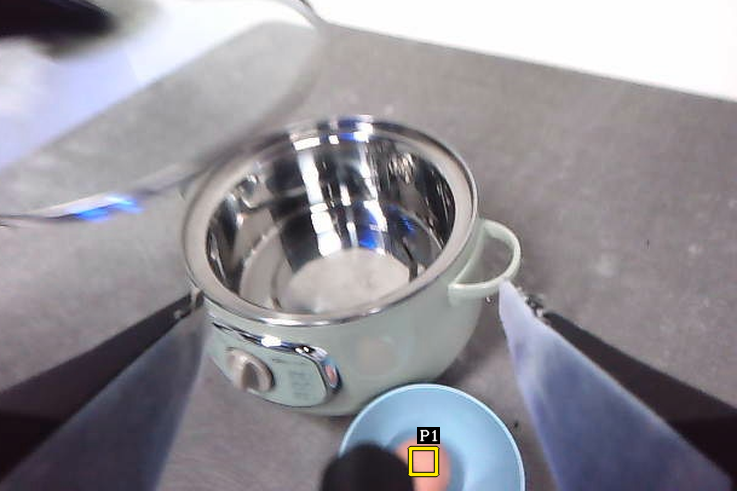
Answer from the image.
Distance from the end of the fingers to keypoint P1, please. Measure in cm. 28.9
